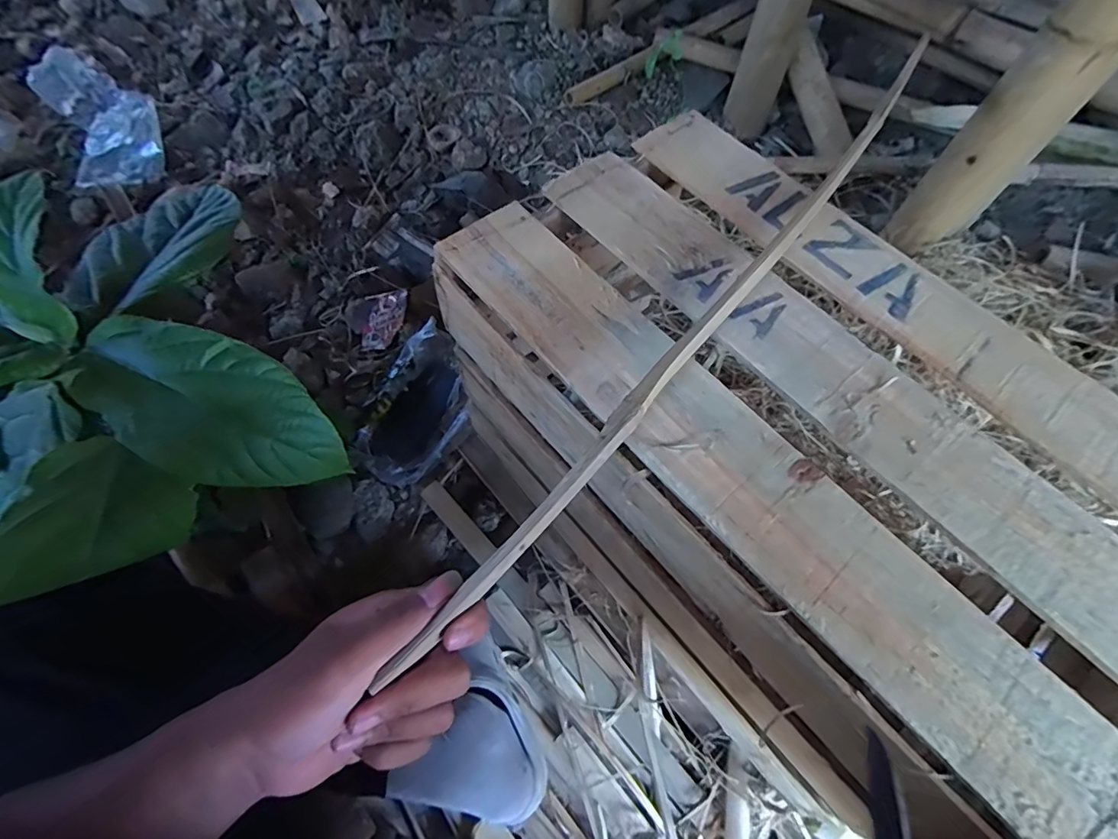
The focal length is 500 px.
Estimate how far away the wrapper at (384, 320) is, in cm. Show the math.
Edge pixels: (397, 289), (374, 351)
True size ~ 11.1 cm
Apparent size = sqrt((397 - 374)**2 + (351 - 289)**2) = 66 px
Distance from the camera = focal length * true size / apparent size = 500 * 11.1 / 66 = 84.1 cm
